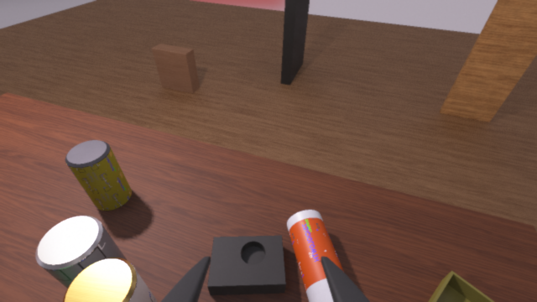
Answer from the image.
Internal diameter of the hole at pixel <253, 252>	3.8cm
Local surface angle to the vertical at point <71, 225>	90°
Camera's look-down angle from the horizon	42°
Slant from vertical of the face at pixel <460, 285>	1°
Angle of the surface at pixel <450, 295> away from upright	90°
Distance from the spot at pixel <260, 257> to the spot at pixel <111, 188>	28.5cm
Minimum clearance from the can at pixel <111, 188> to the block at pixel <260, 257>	20.1cm
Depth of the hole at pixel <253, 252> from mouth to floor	1.6cm
